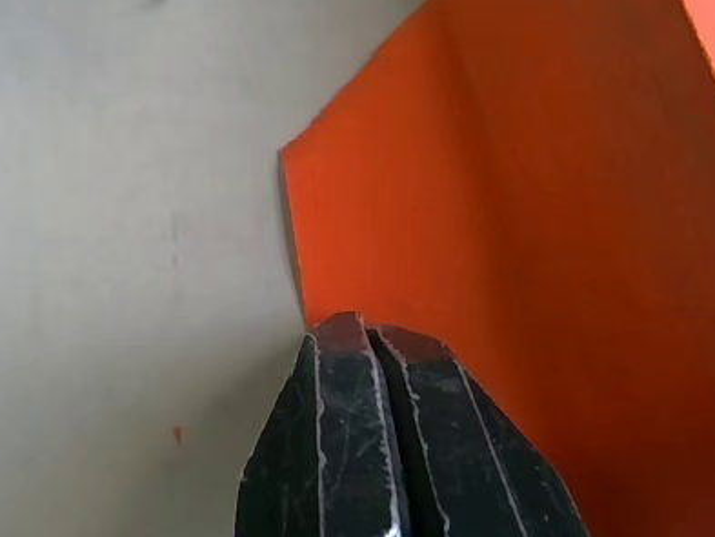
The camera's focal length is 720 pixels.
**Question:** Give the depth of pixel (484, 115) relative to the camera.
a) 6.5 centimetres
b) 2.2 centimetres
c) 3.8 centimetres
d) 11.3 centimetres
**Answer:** d

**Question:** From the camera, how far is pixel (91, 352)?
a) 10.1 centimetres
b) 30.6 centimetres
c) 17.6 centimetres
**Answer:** a

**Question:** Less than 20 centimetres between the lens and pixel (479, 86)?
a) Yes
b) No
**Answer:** a

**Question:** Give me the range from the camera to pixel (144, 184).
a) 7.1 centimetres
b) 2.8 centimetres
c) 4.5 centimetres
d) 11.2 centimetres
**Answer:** d

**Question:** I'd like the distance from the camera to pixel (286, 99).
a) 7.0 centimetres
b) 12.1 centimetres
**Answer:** b

